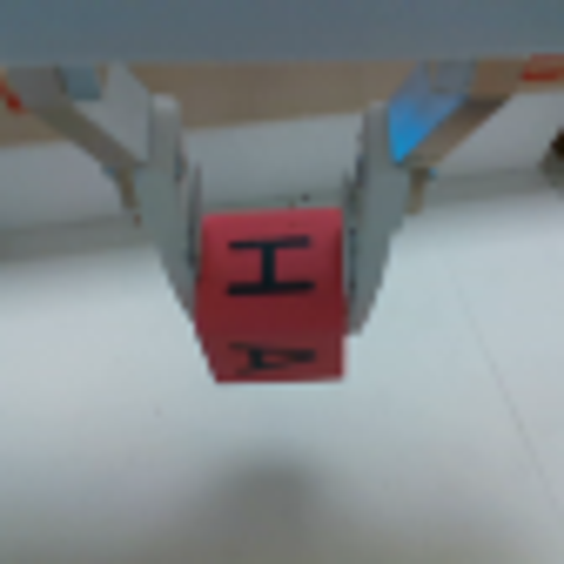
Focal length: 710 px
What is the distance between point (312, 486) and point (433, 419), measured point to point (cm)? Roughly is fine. Looks like 6 centimeters.
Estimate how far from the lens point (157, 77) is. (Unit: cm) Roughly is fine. Around 24 centimeters.
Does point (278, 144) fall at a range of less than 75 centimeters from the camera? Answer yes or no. Yes.
